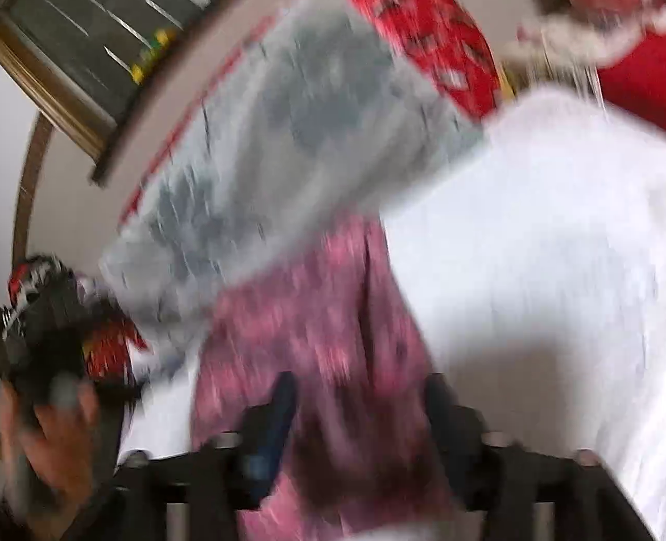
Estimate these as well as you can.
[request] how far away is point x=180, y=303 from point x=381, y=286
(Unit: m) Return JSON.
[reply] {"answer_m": 0.336}
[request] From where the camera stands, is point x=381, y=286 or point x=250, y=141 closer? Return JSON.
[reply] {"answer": "point x=381, y=286"}
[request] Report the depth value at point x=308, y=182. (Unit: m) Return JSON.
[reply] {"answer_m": 0.337}
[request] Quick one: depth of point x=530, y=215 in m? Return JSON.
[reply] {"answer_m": 0.172}
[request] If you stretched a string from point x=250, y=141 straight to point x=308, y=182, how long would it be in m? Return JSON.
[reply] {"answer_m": 0.086}
